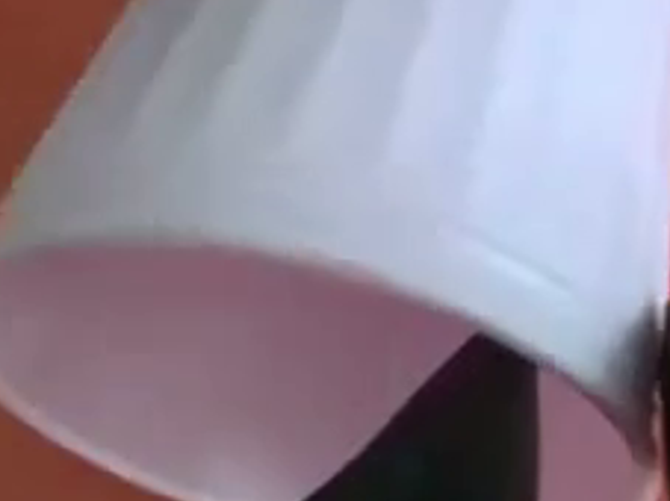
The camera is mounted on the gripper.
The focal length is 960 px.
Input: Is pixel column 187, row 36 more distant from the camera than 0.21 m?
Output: no
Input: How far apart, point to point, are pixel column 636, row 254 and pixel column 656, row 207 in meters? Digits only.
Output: 0.010
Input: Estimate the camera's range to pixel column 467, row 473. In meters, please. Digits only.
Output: 0.068
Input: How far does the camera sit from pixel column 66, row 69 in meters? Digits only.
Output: 0.219
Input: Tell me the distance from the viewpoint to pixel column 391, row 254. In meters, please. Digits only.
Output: 0.085
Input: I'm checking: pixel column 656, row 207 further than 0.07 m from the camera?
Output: yes
